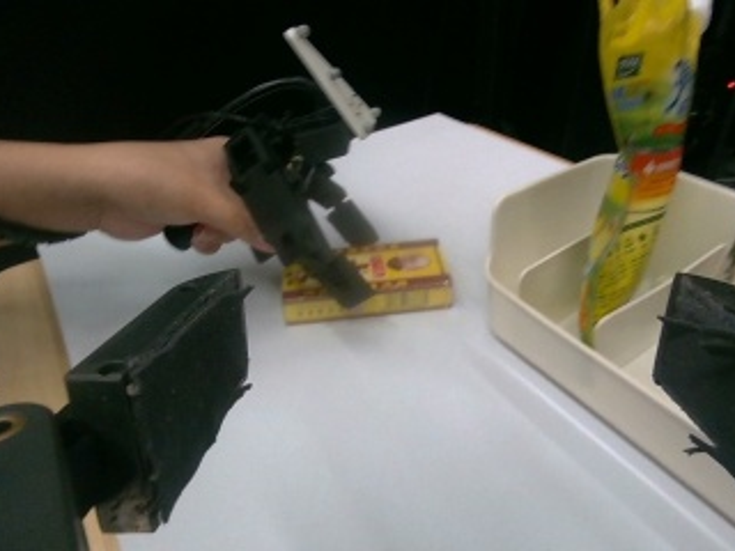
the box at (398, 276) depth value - 359 mm
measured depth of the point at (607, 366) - 241 mm
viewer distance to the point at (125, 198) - 304 mm
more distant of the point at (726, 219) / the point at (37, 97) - the point at (37, 97)
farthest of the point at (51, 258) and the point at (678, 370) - the point at (51, 258)
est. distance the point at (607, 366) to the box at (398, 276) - 159 mm
